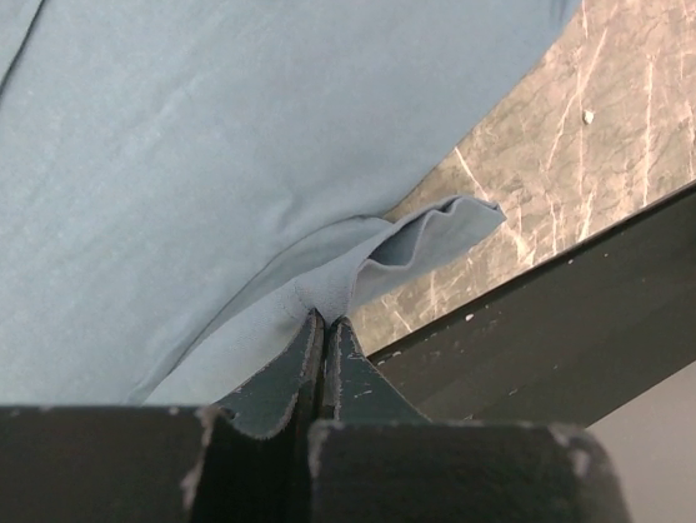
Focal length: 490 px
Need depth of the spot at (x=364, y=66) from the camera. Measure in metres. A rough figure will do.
The depth is 0.28 metres.
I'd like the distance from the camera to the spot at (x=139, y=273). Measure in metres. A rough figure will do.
Approximately 0.26 metres.
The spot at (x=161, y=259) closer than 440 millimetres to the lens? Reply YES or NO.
YES
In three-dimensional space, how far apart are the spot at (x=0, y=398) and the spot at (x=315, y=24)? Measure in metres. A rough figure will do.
It comes to 0.26 metres.
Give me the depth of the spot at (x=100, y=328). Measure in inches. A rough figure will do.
Close to 10 inches.
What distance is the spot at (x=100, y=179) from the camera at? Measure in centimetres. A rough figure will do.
Depth: 26 centimetres.
